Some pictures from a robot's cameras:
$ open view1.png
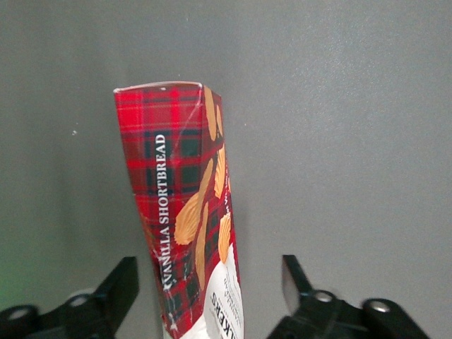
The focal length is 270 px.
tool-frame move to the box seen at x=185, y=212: 0.3 inches to the left; 1.5 inches up; 1.1 inches back
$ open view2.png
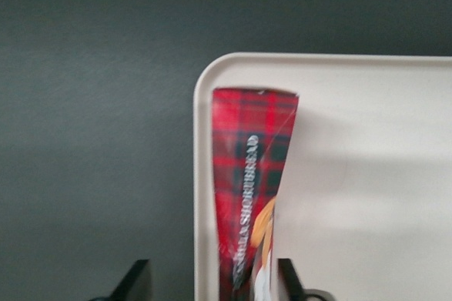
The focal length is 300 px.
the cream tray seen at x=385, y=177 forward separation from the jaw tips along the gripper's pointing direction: 3.4 inches
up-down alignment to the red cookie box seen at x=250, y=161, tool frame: 2.4 inches up
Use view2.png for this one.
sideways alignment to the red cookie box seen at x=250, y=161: 0.8 inches to the right
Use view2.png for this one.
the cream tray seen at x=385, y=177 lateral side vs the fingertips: Right
